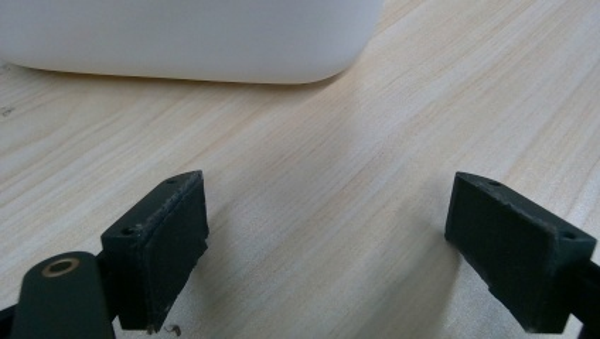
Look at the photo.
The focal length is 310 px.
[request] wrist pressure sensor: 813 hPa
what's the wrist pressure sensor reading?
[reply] 813 hPa
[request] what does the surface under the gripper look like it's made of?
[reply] light wood or wood-look laminate
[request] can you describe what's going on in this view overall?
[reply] two dark gripper fingers are spread apart over a pale surface with a diagonal wood grain. at the top left there's the lower part of a smooth white object with rounded corners, cut off by the edge of the photo. the rest of the surface is mostly clear.
[request] Please determine how far apart point (454,140) and the bin located at (191,36) are. [cm] Answer in a sentence.
[reply] My estimate is 11.8 centimeters.
[request] Point (454,140): more than 20 centimeters from the lens or not?
[reply] no
[request] Would you say the bin located at (191,36) is behind point (82,317), depth-wise, from the camera's view?
[reply] yes
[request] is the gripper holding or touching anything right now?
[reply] no, the jaws are open and there's nothing between them.
